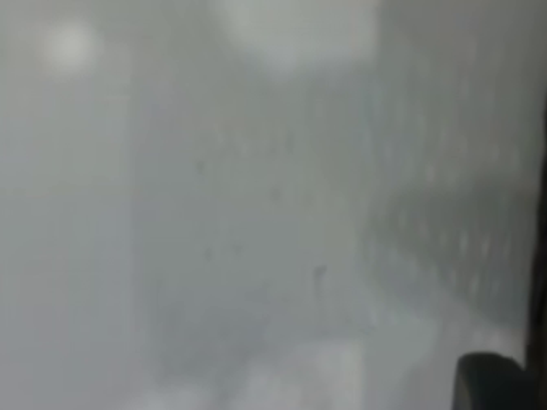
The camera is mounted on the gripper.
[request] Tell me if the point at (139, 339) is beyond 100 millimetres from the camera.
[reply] yes
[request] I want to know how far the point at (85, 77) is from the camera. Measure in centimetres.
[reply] Approximately 19.2 centimetres.
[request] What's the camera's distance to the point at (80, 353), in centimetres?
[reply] Roughly 20.4 centimetres from the viewpoint.
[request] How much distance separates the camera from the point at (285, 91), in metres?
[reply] It's roughly 0.204 metres from the lens.
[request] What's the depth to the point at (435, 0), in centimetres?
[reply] 20.9 centimetres from the camera.
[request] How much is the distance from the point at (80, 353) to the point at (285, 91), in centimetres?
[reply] Around 6.8 centimetres.
